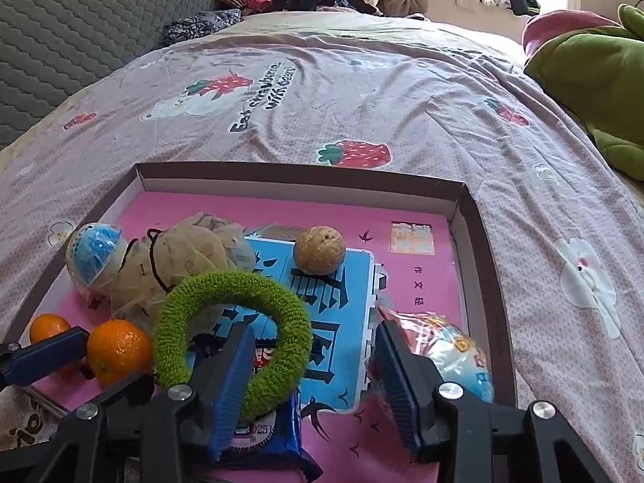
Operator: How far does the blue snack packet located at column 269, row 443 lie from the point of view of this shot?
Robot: 4.5 in
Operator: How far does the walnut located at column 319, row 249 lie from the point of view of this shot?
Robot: 7.7 in
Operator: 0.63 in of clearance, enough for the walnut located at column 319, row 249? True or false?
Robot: false
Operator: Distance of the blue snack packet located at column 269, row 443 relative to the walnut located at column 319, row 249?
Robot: 4.5 in
